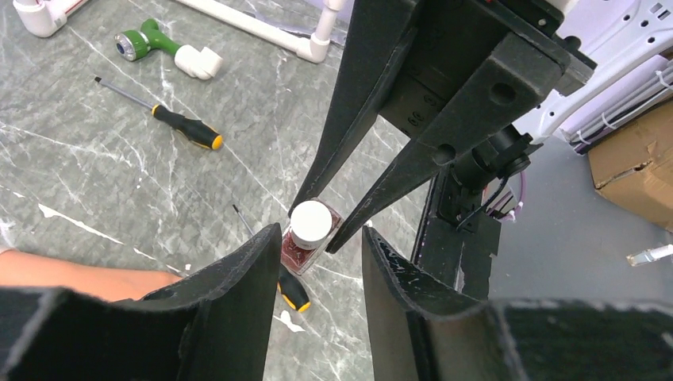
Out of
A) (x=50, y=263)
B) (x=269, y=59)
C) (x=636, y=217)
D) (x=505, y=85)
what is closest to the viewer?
(x=505, y=85)

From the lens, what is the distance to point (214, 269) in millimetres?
93

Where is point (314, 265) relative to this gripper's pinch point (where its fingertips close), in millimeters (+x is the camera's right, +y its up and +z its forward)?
(-21, -76, 289)

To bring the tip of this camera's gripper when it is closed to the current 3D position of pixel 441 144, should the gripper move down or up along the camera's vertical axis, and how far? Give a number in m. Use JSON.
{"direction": "up", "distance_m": 0.036}

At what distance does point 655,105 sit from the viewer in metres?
0.629

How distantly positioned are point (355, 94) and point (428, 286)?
8.3cm

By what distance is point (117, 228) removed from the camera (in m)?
0.389

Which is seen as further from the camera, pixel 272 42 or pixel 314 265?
pixel 272 42

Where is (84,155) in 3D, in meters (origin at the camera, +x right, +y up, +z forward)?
(-0.311, 0.046, 0.420)

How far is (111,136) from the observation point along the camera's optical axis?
44.2 cm

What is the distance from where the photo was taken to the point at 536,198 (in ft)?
2.039

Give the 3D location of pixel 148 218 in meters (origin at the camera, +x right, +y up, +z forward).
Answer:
(-0.223, -0.031, 0.405)

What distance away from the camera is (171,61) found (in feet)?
1.743

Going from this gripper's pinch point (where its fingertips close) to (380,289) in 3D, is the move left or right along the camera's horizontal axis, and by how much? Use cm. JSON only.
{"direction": "right", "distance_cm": 1.7}

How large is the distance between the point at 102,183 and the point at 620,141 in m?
0.890

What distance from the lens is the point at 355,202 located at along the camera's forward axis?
505 mm

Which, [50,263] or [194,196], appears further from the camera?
[194,196]

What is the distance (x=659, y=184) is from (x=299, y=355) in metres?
0.691

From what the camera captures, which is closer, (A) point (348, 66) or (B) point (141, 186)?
(A) point (348, 66)

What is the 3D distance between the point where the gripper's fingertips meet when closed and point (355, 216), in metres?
0.020

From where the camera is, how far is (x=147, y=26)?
519 mm

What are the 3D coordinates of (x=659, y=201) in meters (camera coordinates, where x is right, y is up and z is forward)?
(0.600, -0.016, 0.629)

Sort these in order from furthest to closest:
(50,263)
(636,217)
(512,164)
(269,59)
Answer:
(636,217) → (269,59) → (512,164) → (50,263)

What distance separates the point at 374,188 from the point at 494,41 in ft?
0.234

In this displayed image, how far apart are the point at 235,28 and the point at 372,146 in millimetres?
328

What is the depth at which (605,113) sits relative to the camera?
27.29 inches

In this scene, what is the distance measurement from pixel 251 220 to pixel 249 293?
14.31 inches
